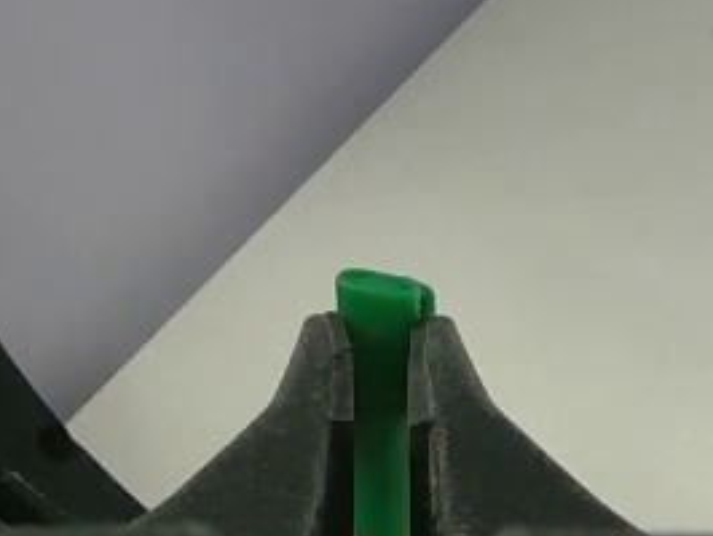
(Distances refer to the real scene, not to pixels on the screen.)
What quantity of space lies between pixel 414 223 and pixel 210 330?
0.16 m

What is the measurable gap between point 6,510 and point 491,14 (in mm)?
609

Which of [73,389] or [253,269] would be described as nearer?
[253,269]

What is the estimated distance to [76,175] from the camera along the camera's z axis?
710mm

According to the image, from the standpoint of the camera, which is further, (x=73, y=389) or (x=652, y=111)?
(x=73, y=389)

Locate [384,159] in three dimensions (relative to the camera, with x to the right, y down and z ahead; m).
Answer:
(0.019, -0.071, 0.688)

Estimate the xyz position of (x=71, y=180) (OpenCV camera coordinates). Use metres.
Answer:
(-0.191, -0.059, 0.710)

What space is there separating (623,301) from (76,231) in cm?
40.3

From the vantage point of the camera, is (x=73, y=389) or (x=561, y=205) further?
(x=73, y=389)

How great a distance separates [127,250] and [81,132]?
8.9 cm

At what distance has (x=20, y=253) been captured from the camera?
28.01 inches

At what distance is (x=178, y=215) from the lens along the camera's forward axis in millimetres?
747

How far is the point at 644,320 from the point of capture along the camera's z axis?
45.0 centimetres

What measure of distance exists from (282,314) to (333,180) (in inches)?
4.72

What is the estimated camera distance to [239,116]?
742 millimetres

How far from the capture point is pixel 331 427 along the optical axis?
0.333ft

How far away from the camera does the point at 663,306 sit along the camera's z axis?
0.45 meters

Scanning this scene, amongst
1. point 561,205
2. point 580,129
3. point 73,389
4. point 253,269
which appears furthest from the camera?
point 73,389

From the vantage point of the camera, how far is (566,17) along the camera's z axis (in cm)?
66.7

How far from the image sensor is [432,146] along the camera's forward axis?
66.1 centimetres

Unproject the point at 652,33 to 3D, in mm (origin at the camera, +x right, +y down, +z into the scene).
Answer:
(169, -134, 592)

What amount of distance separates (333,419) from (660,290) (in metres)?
0.38

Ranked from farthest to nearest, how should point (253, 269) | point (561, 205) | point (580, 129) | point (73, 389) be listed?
point (73, 389)
point (253, 269)
point (580, 129)
point (561, 205)
